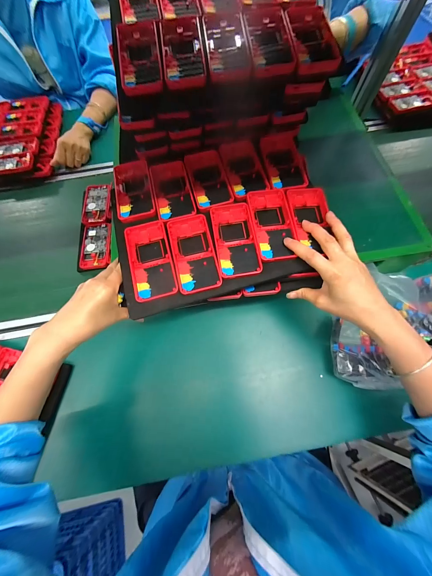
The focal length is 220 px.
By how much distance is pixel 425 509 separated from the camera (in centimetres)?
24.2

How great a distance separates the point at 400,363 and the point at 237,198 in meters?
0.33

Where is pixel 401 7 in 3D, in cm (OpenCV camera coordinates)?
(38.8, -58.8, 46.8)

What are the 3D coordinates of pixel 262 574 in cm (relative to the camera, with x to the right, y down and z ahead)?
(4.3, 26.5, 20.6)

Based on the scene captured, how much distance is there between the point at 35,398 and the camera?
27.3 cm

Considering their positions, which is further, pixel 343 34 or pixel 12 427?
pixel 343 34

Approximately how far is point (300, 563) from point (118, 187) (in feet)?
1.79

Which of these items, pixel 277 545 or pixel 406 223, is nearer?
pixel 277 545

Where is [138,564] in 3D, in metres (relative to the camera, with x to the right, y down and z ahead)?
(-0.084, 0.297, 0.240)

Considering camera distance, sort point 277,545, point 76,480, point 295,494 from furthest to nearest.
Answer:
point 76,480
point 295,494
point 277,545

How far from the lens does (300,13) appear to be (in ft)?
1.16

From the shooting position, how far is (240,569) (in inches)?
8.69

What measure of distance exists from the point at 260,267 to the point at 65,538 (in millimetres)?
1129

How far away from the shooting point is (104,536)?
839 mm

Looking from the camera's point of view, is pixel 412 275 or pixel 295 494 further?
pixel 412 275

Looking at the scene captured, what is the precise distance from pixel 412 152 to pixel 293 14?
56.3 cm

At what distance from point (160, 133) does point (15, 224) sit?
2.626 feet

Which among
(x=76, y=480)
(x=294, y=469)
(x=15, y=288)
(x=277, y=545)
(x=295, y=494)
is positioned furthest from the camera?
(x=15, y=288)

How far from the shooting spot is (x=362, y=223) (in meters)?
0.45

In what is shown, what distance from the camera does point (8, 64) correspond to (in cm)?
74.1

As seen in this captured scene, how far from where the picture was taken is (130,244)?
34.9 cm

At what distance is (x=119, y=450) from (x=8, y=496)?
30.1 centimetres

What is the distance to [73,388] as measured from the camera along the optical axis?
0.46 meters
